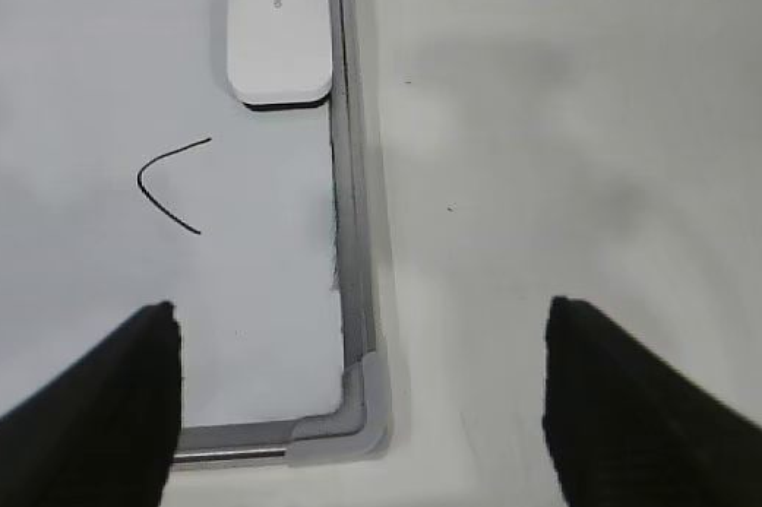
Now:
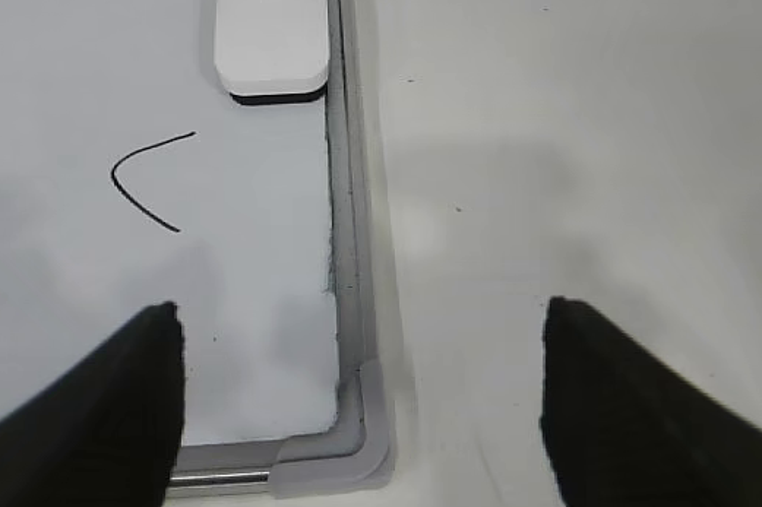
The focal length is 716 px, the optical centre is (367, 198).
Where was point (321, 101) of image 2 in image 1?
[325, 107]
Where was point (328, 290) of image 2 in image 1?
[333, 288]
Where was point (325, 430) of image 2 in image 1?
[332, 411]
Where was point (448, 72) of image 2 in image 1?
[442, 74]
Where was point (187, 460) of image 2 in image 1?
[215, 438]
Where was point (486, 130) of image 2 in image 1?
[476, 132]
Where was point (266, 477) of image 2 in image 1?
[284, 452]
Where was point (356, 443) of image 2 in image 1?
[358, 423]
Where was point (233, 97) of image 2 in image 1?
[245, 105]
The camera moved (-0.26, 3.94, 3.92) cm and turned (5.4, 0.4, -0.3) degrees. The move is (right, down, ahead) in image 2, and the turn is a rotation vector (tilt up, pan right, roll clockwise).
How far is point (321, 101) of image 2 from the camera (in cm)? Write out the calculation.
Same point in image 1: (325, 107)
Lens distortion: small
With the camera's turn undone = (325, 107) rotated by (-5.4, -0.4, 0.3) degrees = (321, 175)
Disparity in y = 175 - 101 = 74 px
Pixels from centre = 175 - 198 = -23 px
Depth = (focal length × move down - pixels from centre × move ahead) / disparity = (716 × 3.94 - (-23) × 3.92) / 74 = (2821.04 - (-90.16)) / 74 = 2911.2 / 74 = 39.3 cm
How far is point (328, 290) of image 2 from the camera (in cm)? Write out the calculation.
Same point in image 1: (333, 288)
Lens distortion: small
With the camera's turn undone = (333, 288) rotated by (-5.4, -0.4, 0.3) degrees = (327, 357)
Disparity in y = 357 - 290 = 67 px
Pixels from centre = 357 - 198 = 159 px
Depth = (focal length × move down - pixels from centre × move ahead) / disparity = (716 × 3.94 - 159 × 3.92) / 67 = (2821.04 - 623.28) / 67 = 2197.76 / 67 = 32.8 cm
